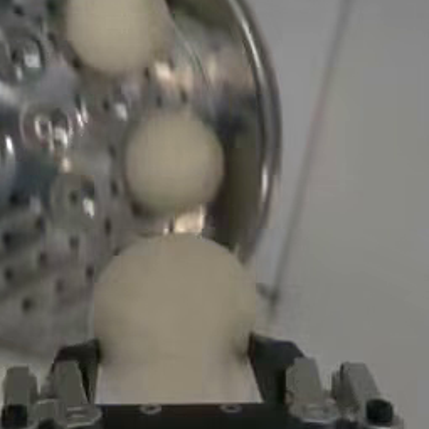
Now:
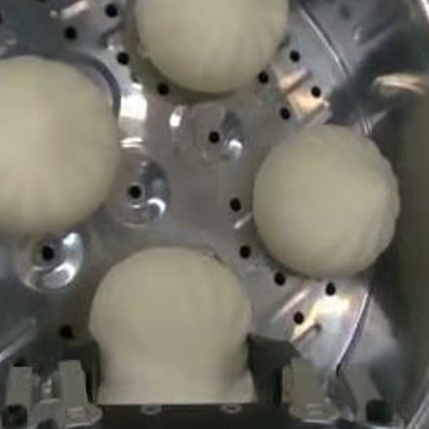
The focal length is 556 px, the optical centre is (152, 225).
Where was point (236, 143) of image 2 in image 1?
[121, 109]
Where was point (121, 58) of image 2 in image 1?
[50, 36]
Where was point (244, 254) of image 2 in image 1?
[114, 188]
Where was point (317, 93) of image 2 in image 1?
[182, 92]
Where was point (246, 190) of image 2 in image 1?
[122, 144]
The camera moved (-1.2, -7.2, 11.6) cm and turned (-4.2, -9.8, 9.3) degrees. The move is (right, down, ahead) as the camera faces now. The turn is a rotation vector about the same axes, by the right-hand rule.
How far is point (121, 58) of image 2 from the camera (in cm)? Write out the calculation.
In image 1: (50, 36)
Lens distortion: small
Without the rotation = (50, 36) rotated by (4.2, 9.8, -9.3) degrees = (112, 6)
Parallax in y = 6 - 58 = -52 px
Pixels from centre = 6 - 225 = -219 px
Depth = (focal length × move down - pixels from centre × move ahead) / parallax = (556 × (-7.2) - (-219) × 11.6) / (-52) = (-4003.2 - (-2540.4)) / (-52) = -1462.8 / (-52) = 28.1 cm
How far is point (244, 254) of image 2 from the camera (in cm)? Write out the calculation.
In image 1: (114, 188)
Lens distortion: small
Without the rotation = (114, 188) rotated by (4.2, 9.8, -9.3) degrees = (200, 146)
Parallax in y = 146 - 254 = -108 px
Pixels from centre = 146 - 225 = -79 px
Depth = (focal length × move down - pixels from centre × move ahead) / parallax = (556 × (-7.2) - (-79) × 11.6) / (-108) = (-4003.2 - (-916.4)) / (-108) = -3086.8 / (-108) = 28.6 cm
